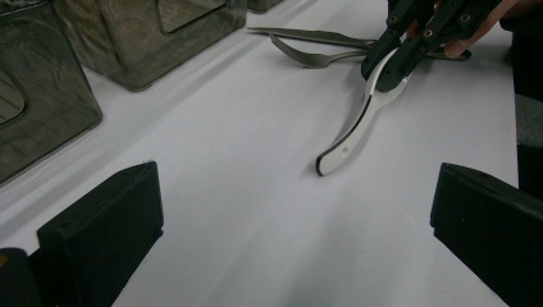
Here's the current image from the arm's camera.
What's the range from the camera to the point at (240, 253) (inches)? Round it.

Close to 5 inches.

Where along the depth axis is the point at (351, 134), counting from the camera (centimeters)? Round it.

About 19 centimeters.

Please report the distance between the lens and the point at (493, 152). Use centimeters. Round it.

That's 20 centimeters.

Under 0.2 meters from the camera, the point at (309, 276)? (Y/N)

Y

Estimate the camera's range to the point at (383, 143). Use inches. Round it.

Roughly 8 inches from the viewpoint.

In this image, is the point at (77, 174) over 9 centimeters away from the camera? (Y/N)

Y

